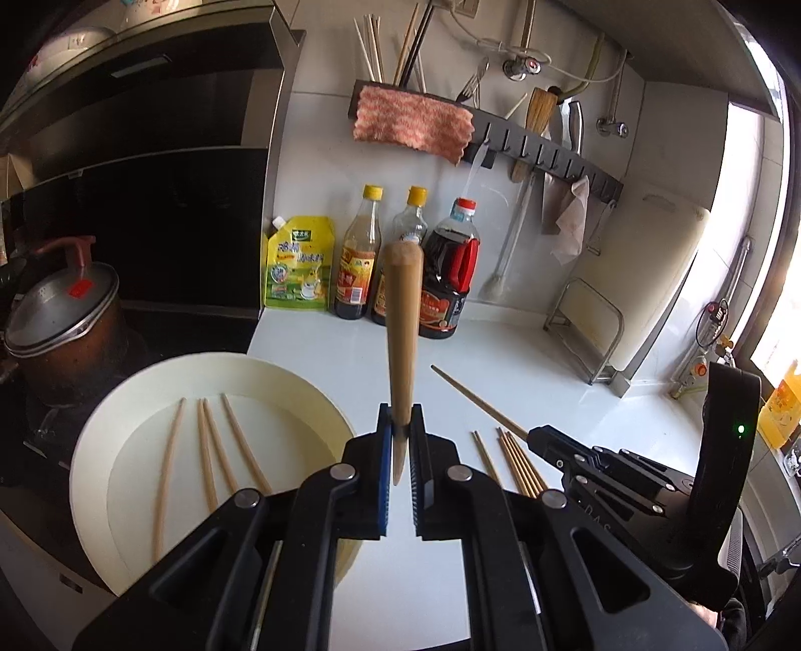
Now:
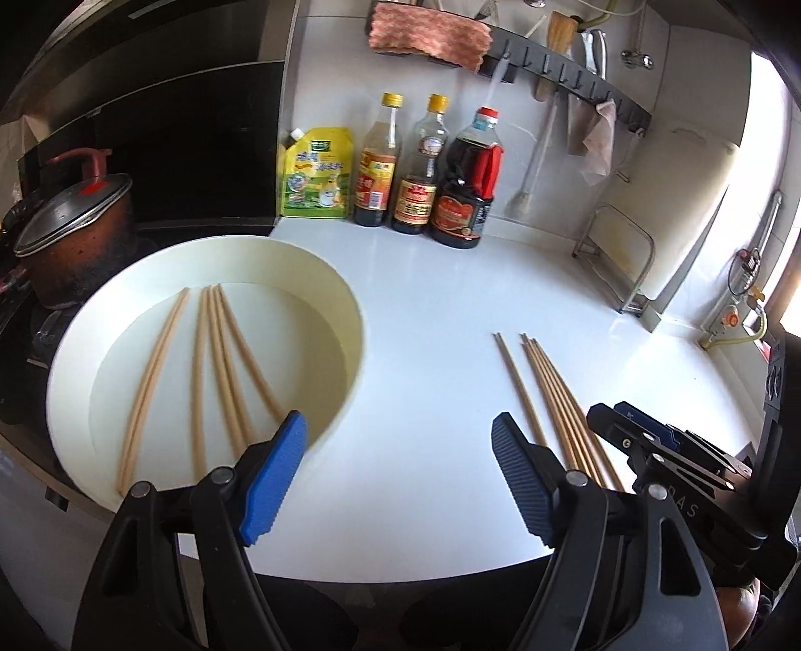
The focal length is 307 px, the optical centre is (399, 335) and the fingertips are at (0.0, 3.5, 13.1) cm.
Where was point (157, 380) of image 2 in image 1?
[169, 491]
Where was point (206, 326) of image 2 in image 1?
[208, 436]
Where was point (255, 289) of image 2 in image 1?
[249, 402]
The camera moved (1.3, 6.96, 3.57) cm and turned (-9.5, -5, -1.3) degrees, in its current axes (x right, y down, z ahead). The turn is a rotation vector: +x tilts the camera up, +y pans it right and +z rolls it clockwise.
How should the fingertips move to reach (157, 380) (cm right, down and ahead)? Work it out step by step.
Match in image 1: (169, 491)
Lens distortion: too large to triangulate
Depth ≈ 20.7 cm
Right of the camera ≈ -21.4 cm
Down from the camera ≈ 4.0 cm
From the fingertips = (right, down, depth) − fingertips = (-21.4, 4.0, 20.7) − (0.0, 3.5, 13.1) = (-21.4, 0.5, 7.6) cm
Is that point where the fingertips would close? no
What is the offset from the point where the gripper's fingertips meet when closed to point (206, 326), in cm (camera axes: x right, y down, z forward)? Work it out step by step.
Match in image 1: (208, 436)
Lens distortion: too large to triangulate
Depth ≈ 26.2 cm
Right of the camera ≈ -19.2 cm
Down from the camera ≈ -1.0 cm
From the fingertips = (right, down, depth) − fingertips = (-19.2, -1.0, 26.2) − (0.0, 3.5, 13.1) = (-19.2, -4.5, 13.1) cm
Is that point where the fingertips would close? no
